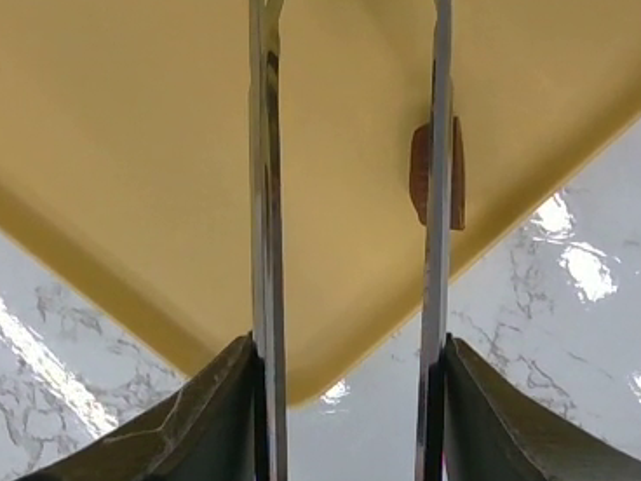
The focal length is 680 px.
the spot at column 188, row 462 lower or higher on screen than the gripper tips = lower
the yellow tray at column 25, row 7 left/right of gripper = left
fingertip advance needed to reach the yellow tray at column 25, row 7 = 12.3 cm
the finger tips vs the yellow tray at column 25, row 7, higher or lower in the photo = lower
